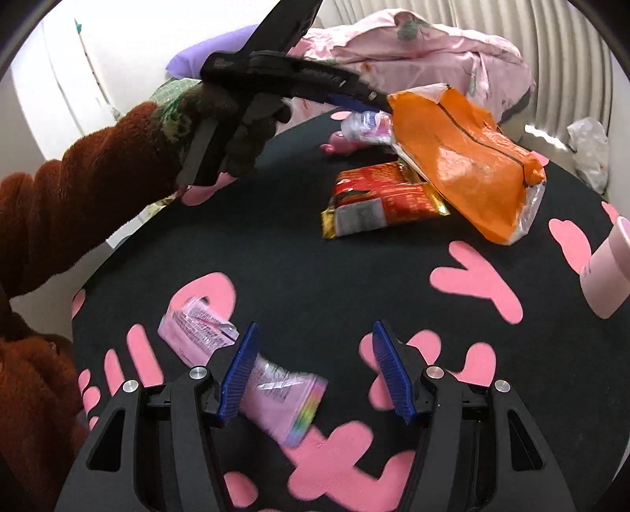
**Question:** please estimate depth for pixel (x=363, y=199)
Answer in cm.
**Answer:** Estimated at 15.8cm.

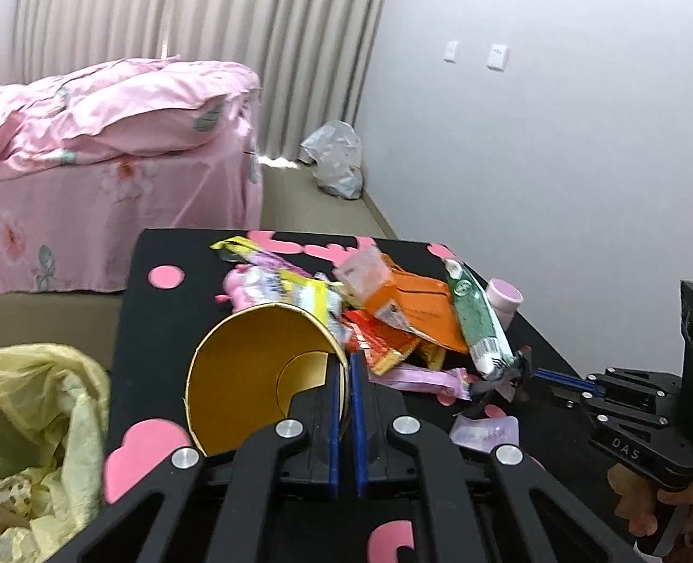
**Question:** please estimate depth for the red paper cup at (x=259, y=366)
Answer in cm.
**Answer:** Estimated at 15.0cm.

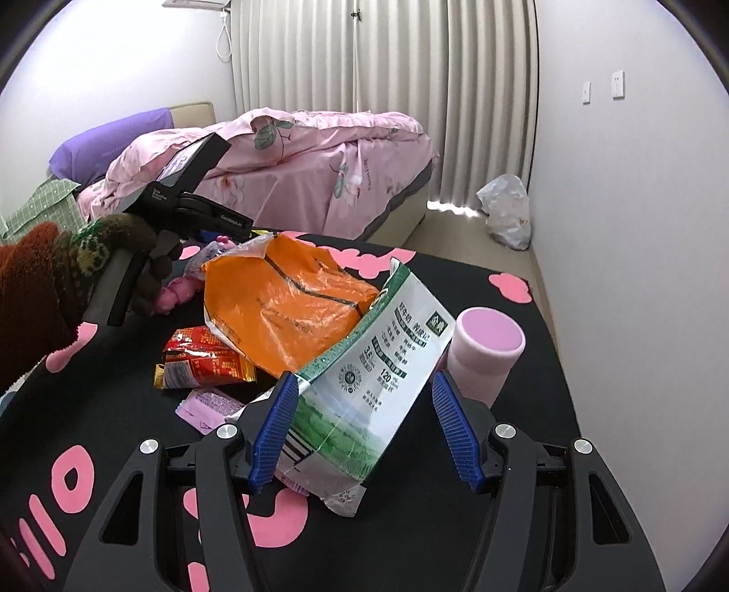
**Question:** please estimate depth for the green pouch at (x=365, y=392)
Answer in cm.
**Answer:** Estimated at 14.6cm.

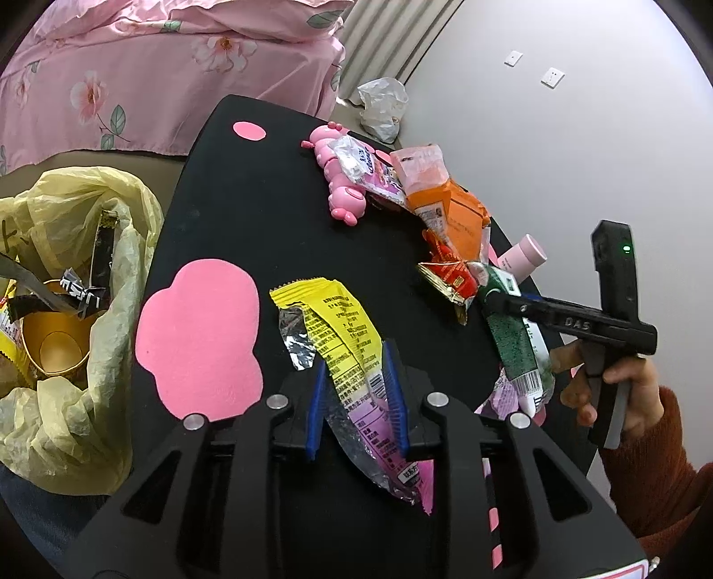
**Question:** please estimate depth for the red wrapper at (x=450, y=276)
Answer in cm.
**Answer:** Estimated at 21.1cm.

